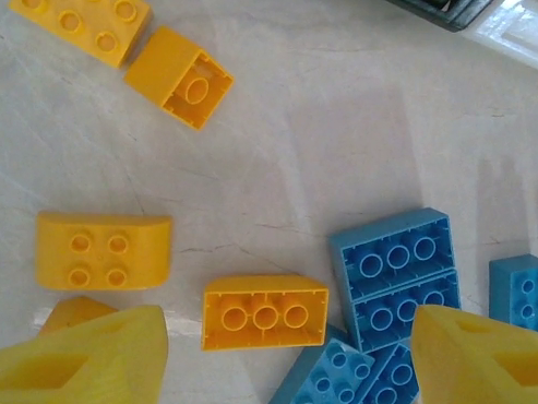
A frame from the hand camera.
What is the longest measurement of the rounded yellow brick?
Looks like 61 mm.
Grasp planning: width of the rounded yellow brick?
Something like 34 mm.
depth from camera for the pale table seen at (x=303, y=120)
Maybe 229 mm.
